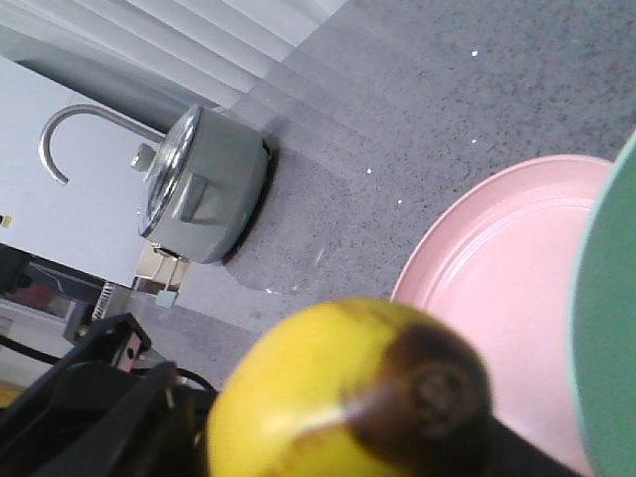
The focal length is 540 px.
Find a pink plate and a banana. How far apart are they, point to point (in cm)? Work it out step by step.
Pink plate: at (490, 268), depth ≈ 34.7 cm
Banana: at (352, 421), depth ≈ 7.3 cm
Difference across the image ≈ 12.5 cm
Depth difference = 34.7 - 7.3 = 27.4 cm
Total distance = sqrt(difference across the image^2 + depth difference^2) = sqrt(12.5^2 + 27.4^2) = 30.1 cm
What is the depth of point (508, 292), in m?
0.329
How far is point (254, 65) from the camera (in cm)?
118.3
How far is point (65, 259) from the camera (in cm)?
168.4
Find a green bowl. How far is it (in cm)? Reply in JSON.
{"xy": [603, 302], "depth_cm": 17.5}
